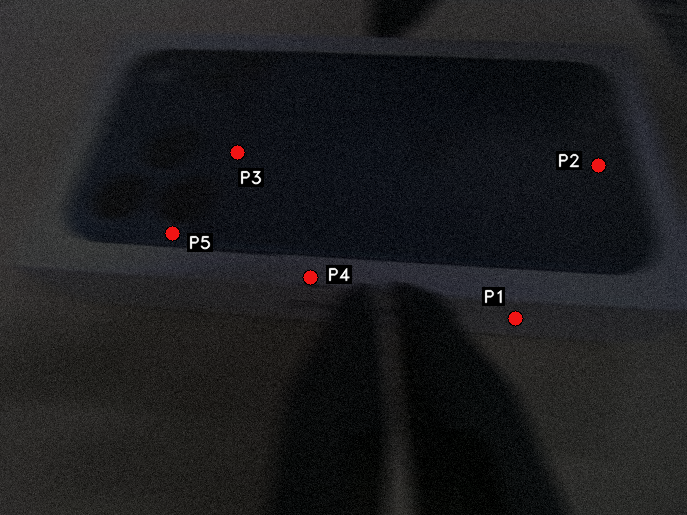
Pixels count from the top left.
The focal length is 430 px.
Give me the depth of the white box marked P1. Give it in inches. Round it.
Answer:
~5 inches.
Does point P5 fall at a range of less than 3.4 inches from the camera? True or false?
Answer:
False.
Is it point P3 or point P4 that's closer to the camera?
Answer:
Point P4.
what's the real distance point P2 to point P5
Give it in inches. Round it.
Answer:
~5 inches.
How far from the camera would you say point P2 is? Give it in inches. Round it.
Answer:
~5 inches.
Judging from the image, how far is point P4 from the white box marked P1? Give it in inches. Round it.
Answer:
~2 inches.
